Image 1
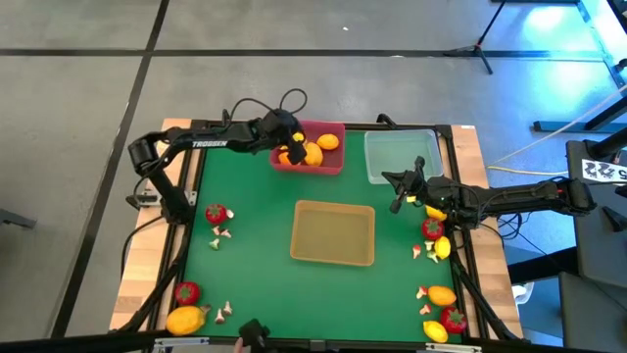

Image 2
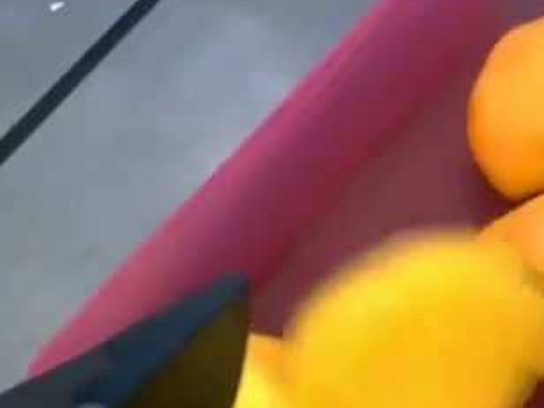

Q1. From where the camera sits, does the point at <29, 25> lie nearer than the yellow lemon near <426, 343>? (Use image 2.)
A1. no

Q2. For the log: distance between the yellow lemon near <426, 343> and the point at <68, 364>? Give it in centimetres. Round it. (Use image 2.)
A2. 9 centimeters

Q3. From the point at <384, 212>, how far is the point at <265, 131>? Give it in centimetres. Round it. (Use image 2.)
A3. 7 centimeters

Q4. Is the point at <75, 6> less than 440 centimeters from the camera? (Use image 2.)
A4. yes

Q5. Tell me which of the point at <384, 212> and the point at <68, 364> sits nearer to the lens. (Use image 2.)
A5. the point at <68, 364>

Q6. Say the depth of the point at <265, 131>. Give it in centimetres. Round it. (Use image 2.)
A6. 20 centimeters

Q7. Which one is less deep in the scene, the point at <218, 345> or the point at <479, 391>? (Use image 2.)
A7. the point at <218, 345>

